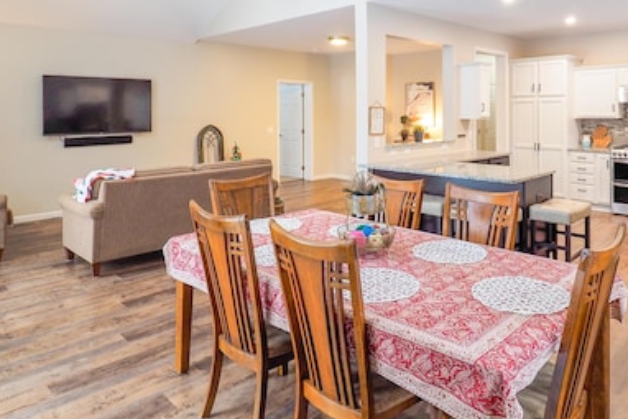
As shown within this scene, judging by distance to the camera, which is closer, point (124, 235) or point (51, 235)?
point (124, 235)

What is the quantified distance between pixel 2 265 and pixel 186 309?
10.5 ft

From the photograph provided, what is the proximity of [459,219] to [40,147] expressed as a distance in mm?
6470

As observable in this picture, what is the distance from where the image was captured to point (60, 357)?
3202 millimetres

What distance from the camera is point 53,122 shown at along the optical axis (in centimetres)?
735

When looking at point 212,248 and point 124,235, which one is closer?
point 212,248

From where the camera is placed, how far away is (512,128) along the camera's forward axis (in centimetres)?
749

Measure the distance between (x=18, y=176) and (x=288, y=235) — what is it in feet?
22.1

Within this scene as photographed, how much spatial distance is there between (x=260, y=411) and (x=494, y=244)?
1.34 m

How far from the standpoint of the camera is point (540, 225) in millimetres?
4511

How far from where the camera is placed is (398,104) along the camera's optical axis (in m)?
9.67

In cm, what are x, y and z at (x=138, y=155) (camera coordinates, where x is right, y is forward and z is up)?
(-261, 821, 84)

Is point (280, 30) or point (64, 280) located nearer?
point (64, 280)

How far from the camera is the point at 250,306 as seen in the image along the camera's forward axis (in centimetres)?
223

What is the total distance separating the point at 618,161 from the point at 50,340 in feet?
20.8

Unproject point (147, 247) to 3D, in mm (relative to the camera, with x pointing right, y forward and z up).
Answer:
(-1480, 4918, -332)

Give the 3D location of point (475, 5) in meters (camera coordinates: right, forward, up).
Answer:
(1.75, 5.32, 2.20)

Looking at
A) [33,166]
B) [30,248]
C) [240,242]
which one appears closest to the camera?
[240,242]

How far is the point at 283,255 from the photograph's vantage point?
173 centimetres

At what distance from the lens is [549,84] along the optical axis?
22.9 ft

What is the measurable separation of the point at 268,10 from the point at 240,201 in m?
4.24

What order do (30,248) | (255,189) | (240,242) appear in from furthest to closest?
(30,248) → (255,189) → (240,242)

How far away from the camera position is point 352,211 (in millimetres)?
2510
